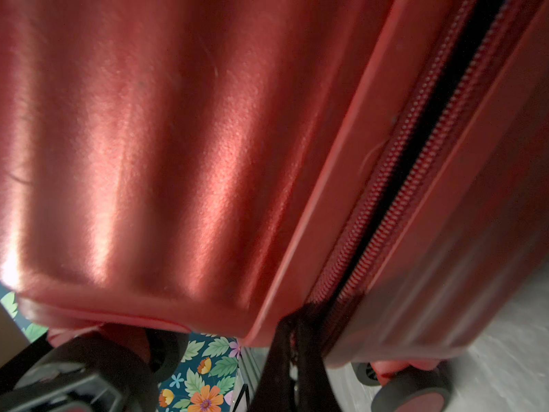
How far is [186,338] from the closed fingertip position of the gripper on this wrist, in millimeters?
79

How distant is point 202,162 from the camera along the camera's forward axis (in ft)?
0.233

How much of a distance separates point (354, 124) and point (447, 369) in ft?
0.647

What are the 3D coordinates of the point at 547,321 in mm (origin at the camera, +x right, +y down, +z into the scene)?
(153, 61, 119)

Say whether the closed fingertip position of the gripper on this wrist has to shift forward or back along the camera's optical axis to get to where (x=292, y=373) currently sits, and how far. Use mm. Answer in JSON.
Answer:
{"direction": "back", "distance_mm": 24}

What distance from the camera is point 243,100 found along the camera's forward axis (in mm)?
62

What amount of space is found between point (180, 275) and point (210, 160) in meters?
0.044

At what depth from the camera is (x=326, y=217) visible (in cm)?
7.5

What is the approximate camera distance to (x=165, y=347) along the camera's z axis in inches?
5.27

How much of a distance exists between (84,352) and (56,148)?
83 mm

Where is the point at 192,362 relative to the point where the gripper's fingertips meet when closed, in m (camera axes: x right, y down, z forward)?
(-0.222, 0.344, 0.550)

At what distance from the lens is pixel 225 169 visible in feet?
0.232

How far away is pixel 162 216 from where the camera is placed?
7.9 centimetres

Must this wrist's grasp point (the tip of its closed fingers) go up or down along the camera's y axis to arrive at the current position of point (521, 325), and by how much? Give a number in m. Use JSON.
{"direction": "down", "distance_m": 0.020}

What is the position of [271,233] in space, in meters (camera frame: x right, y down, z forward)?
(-0.001, 0.009, 0.080)

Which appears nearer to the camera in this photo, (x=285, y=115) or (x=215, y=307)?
(x=285, y=115)

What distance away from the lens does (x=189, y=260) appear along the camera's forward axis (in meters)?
0.085

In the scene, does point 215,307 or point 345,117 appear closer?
point 345,117

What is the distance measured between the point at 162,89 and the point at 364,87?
0.053 metres

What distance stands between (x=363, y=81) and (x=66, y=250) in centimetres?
10.7

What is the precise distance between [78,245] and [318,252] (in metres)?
0.082

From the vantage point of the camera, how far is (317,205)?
0.239 feet

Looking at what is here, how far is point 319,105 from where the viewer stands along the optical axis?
61 millimetres

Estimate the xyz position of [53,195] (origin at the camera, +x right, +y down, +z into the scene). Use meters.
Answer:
(-0.069, -0.003, 0.077)

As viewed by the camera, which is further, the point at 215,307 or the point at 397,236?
the point at 215,307
